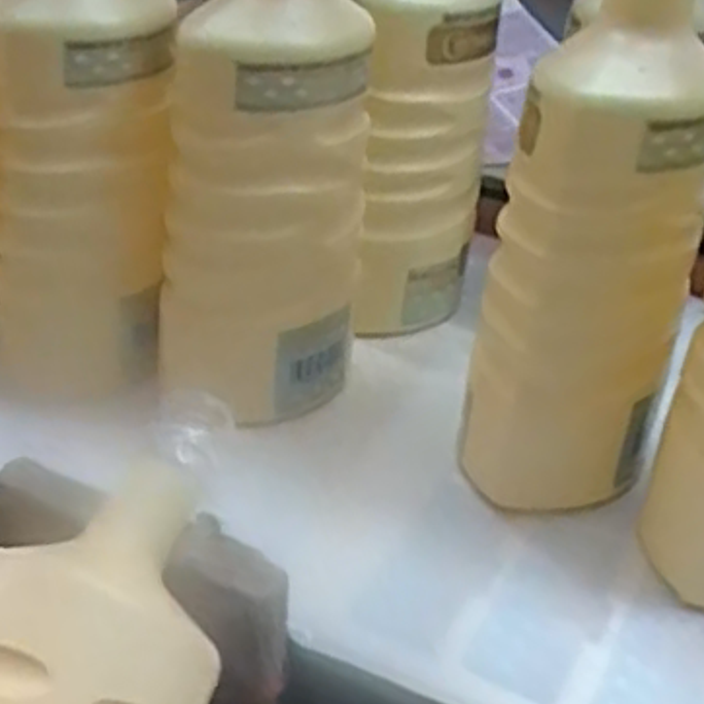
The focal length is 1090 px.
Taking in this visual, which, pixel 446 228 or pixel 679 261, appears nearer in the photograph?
pixel 679 261

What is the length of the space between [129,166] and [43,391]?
0.123 m

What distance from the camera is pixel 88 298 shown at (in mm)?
467

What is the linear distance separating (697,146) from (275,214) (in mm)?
158

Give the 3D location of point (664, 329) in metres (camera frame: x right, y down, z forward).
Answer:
(0.119, -0.009, 0.429)

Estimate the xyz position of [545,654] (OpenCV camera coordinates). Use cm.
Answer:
(6.6, 10.3, 38.6)

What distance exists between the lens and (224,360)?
0.467m

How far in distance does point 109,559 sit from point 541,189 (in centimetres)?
19.6

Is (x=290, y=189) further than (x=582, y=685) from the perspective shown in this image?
Yes

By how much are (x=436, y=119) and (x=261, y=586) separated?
9.65 inches

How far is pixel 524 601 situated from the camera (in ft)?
1.334

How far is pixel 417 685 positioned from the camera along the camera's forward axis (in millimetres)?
367

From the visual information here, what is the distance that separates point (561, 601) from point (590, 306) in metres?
0.108

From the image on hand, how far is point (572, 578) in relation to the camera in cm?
42.3

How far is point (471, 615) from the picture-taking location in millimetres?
397

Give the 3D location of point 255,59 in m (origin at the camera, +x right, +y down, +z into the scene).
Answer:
(-0.036, -0.110, 0.402)

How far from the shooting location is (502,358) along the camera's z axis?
420 millimetres

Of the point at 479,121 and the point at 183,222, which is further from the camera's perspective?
the point at 479,121

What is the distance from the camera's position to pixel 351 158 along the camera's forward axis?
45.2 cm

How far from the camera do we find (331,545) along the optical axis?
0.418 m

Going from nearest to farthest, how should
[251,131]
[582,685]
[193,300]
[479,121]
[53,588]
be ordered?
[53,588]
[582,685]
[251,131]
[193,300]
[479,121]

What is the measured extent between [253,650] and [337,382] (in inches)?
6.51

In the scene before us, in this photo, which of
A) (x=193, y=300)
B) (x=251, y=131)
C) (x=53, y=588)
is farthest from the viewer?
(x=193, y=300)
